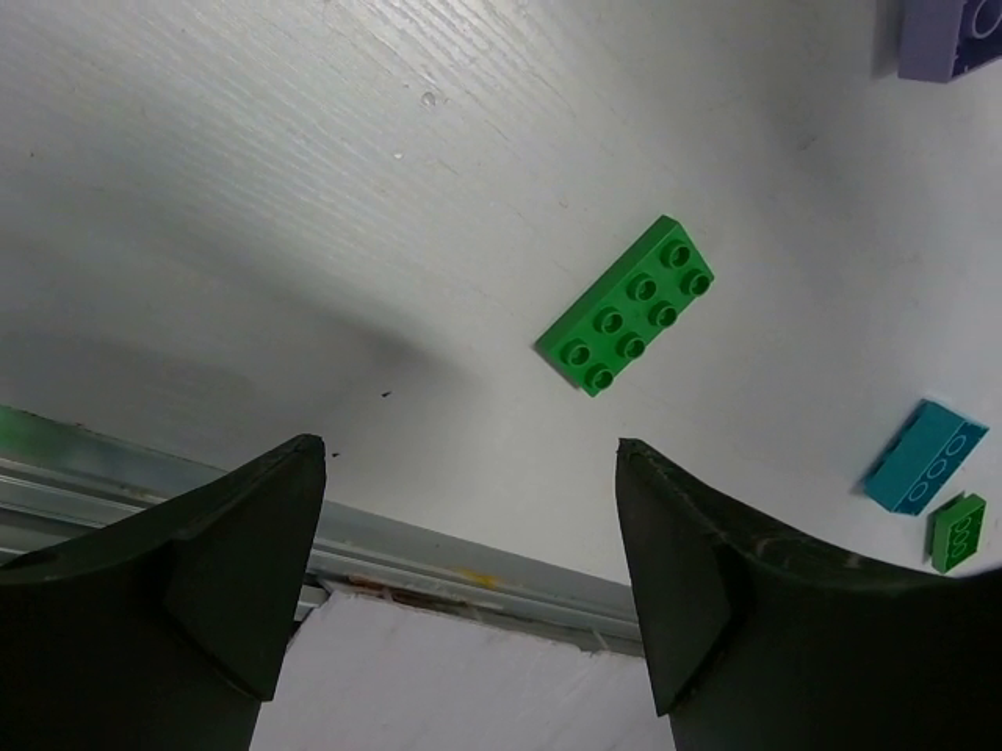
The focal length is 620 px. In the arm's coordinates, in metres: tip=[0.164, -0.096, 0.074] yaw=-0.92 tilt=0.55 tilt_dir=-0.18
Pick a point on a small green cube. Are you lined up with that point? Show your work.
Small green cube: pixel (645, 290)
Going straight down, the gripper lands at: (393, 341)
Offset right in the picture ~ 0.088 m
Offset up in the picture ~ 0.008 m
Picture right, in the arm's axes = (cos(yaw), sin(yaw)) = (cos(-0.92), sin(-0.92)) = (0.606, -0.796)
Picture up, in the arm's axes = (-sin(yaw), cos(yaw)) = (0.796, 0.606)
Move = offset right * picture right + offset up * picture up = 0.088 * (0.606, -0.796) + 0.008 * (0.796, 0.606) = (0.060, -0.065) m
Goal = tip + move = (0.164, -0.096) + (0.060, -0.065) = (0.224, -0.161) m
Length of the move = sqrt(0.060**2 + (-0.065)**2) = 0.088 m
Lined up (within 0.02 m)? 0.088 >= 0.02, so no
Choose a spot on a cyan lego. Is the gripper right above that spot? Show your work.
Cyan lego: pixel (937, 438)
Going straight down, the gripper lands at: (393, 341)
Offset right in the picture ~ 0.284 m
Offset up in the picture ~ -0.103 m
Picture right, in the arm's axes = (cos(yaw), sin(yaw)) = (cos(-0.92), sin(-0.92)) = (0.606, -0.796)
Picture up, in the arm's axes = (-sin(yaw), cos(yaw)) = (0.796, 0.606)
Move = offset right * picture right + offset up * picture up = 0.284 * (0.606, -0.796) + (-0.103) * (0.796, 0.606) = (0.090, -0.288) m
Goal = tip + move = (0.164, -0.096) + (0.090, -0.288) = (0.254, -0.384) m
Length of the move = sqrt(0.090**2 + (-0.288)**2) = 0.302 m
Lined up (within 0.02 m)? 0.302 >= 0.02, so no
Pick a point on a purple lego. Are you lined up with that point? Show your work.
Purple lego: pixel (951, 38)
Going straight down, the gripper lands at: (393, 341)
Offset right in the picture ~ 0.184 m
Offset up in the picture ~ 0.086 m
Picture right, in the arm's axes = (cos(yaw), sin(yaw)) = (cos(-0.92), sin(-0.92)) = (0.606, -0.796)
Picture up, in the arm's axes = (-sin(yaw), cos(yaw)) = (0.796, 0.606)
Move = offset right * picture right + offset up * picture up = 0.184 * (0.606, -0.796) + 0.086 * (0.796, 0.606) = (0.180, -0.094) m
Goal = tip + move = (0.164, -0.096) + (0.180, -0.094) = (0.344, -0.190) m
Length of the move = sqrt(0.180**2 + (-0.094)**2) = 0.203 m
Lined up (within 0.02 m)? 0.203 >= 0.02, so no
